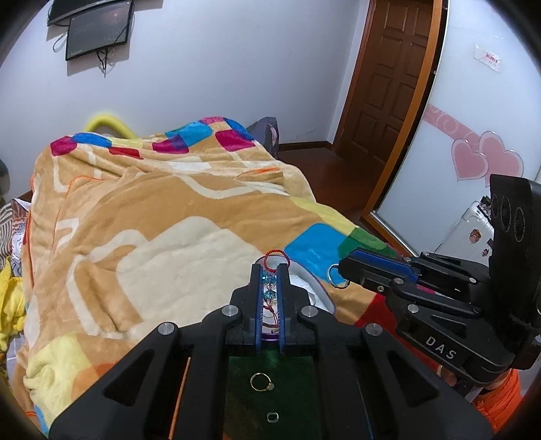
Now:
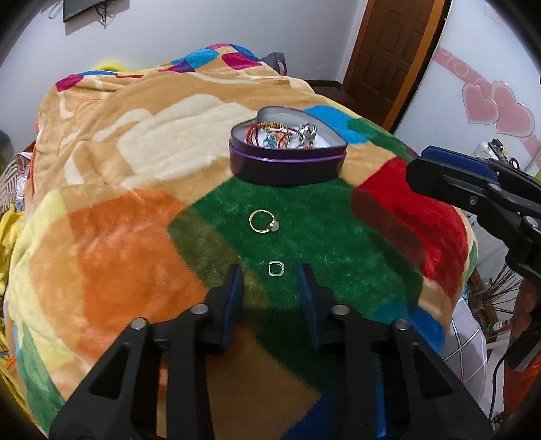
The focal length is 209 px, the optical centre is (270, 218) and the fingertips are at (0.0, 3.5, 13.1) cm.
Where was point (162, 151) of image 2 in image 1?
[164, 293]
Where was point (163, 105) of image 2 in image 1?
[157, 228]
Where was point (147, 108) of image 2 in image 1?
[142, 231]
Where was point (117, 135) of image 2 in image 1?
[115, 258]
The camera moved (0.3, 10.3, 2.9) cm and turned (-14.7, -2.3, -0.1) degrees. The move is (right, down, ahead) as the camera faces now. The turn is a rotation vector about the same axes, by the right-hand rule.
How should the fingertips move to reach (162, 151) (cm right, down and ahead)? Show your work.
In image 1: (164, 293)
Lens distortion: too large to triangulate
Depth ~ 19.1 cm
Right of the camera ~ -11.5 cm
Down from the camera ~ -7.1 cm
From the fingertips = (right, down, depth) - fingertips = (-11.5, -7.1, 19.1) - (0.0, 3.5, 13.1) = (-11.5, -10.6, 6.0) cm
Between the fingers? no
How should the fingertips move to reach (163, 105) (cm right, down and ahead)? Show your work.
In image 1: (157, 228)
Lens distortion: too large to triangulate
Depth ~ 22.9 cm
Right of the camera ~ -14.9 cm
Down from the camera ~ -15.7 cm
From the fingertips = (right, down, depth) - fingertips = (-14.9, -15.7, 22.9) - (0.0, 3.5, 13.1) = (-14.9, -19.2, 9.8) cm
Between the fingers? no
